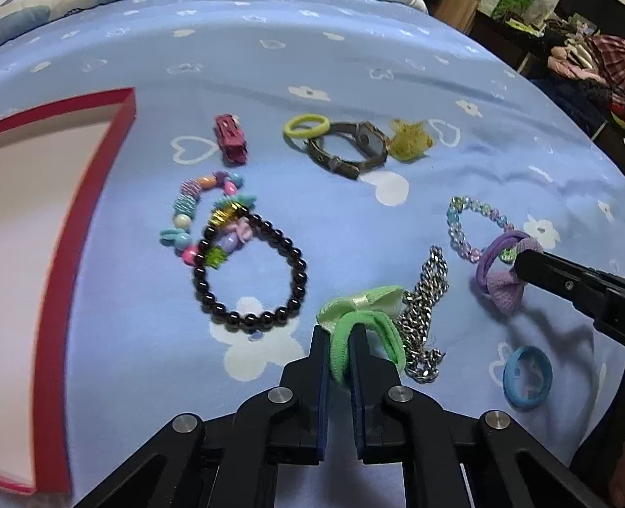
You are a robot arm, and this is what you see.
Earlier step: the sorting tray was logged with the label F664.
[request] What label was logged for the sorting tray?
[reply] The sorting tray was logged with the label F664.
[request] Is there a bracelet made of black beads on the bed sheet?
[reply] Yes, there is.
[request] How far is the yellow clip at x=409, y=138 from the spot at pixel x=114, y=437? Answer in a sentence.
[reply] From the yellow clip at x=409, y=138 to the spot at pixel x=114, y=437 it is 9.3 inches.
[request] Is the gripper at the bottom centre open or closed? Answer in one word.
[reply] Closed
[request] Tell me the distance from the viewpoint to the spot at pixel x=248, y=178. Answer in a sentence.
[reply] In this image, the depth of the spot at pixel x=248, y=178 is roughly 6.7 inches.
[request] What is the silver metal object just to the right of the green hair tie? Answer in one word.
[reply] Chain
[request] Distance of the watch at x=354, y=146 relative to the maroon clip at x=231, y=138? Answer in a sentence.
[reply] The maroon clip at x=231, y=138 and the watch at x=354, y=146 sit about 3.3 inches from each other.
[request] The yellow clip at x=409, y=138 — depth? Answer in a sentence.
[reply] The photo places the yellow clip at x=409, y=138 at a depth of 8.0 inches.
